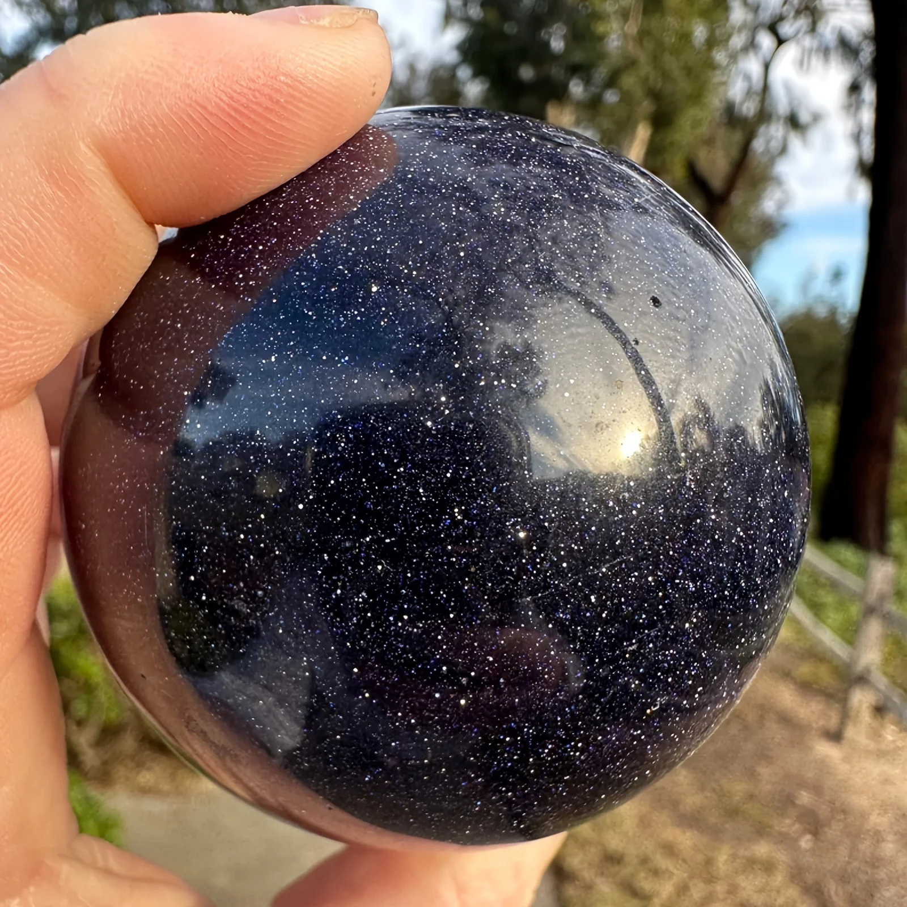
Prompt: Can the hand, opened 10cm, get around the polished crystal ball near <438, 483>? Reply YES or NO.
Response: YES

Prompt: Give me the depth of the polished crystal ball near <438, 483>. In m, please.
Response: 0.114m

